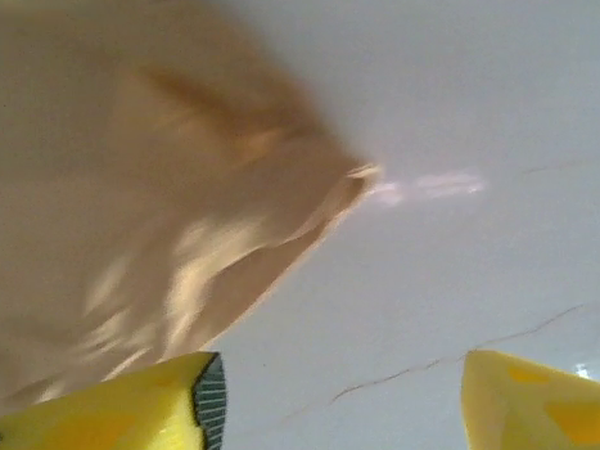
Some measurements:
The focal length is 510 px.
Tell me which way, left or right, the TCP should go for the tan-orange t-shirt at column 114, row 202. left
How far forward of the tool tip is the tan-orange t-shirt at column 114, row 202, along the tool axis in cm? 4.6
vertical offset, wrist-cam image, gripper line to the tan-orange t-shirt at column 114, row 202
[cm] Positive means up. 1.2
